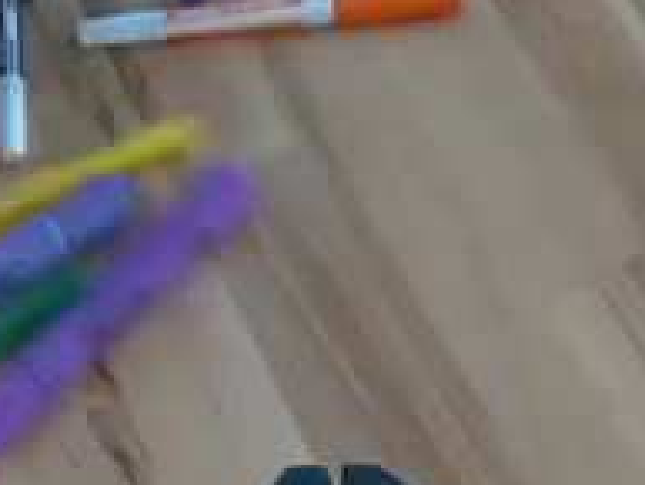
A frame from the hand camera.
The camera sees the surface at x=506, y=423 at a depth of 328 millimetres.
The real-world distance between the surface at x=596, y=122 and the surface at x=329, y=175 is approximately 92 millimetres.
From the lens, the surface at x=329, y=175 is about 366 millimetres away.
From the viewpoint of this photo, the surface at x=596, y=122 is 378 millimetres away.
The surface at x=215, y=58 lies at roughly 387 millimetres from the camera.
A string stretched from the surface at x=506, y=423 to the surface at x=205, y=362 would measure 93 millimetres.
The estimated depth of the surface at x=262, y=413 from the camera is 327 millimetres.
The distance from the surface at x=429, y=393 to the surface at x=262, y=413 is 51 millimetres.
